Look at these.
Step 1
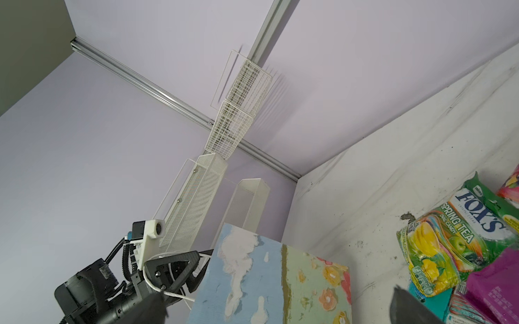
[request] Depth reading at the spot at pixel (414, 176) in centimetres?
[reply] Approximately 45.4 cm.
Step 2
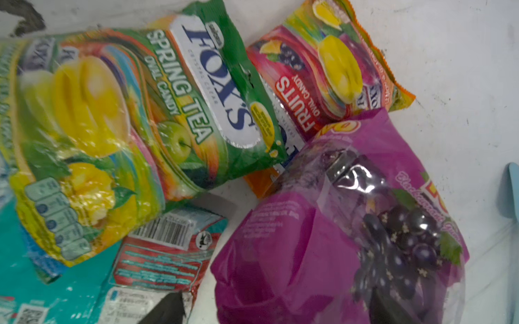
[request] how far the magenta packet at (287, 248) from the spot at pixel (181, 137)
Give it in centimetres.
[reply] It comes to 8.5 cm.
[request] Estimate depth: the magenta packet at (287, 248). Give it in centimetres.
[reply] 10.1 cm, roughly.
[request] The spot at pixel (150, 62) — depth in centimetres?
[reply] 14.3 cm.
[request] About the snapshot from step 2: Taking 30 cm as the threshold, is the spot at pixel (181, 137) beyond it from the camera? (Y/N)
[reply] N
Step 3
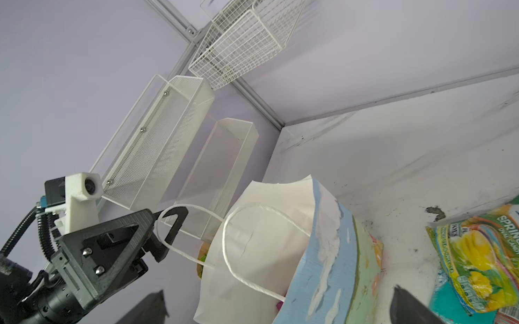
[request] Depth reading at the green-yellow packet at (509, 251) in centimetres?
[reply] Approximately 28.0 cm.
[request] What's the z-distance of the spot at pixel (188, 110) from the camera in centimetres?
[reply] Around 55.5 cm.
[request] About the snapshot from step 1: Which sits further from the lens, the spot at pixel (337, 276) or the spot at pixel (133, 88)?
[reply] The spot at pixel (133, 88) is further.
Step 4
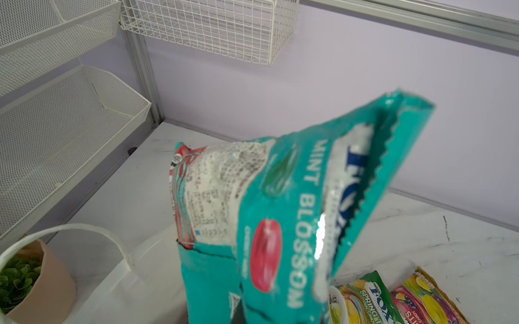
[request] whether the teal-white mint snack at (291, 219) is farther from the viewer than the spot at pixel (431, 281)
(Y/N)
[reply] N
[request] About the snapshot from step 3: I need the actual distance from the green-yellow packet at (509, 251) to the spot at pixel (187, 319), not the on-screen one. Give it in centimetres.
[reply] That's roughly 74.1 cm.
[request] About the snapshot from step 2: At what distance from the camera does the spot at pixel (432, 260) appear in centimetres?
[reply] It's about 13.3 cm away.
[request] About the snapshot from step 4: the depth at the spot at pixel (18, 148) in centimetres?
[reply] Approximately 42.2 cm.
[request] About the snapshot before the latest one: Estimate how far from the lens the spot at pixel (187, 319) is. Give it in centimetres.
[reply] It's roughly 68.5 cm from the lens.
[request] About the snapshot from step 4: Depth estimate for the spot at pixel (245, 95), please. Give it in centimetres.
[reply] Somewhere near 62.1 cm.
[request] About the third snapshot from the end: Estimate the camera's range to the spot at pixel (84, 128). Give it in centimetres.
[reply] Roughly 12.8 cm from the viewpoint.
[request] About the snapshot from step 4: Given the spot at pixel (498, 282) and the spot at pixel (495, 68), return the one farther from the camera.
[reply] The spot at pixel (498, 282) is deeper.
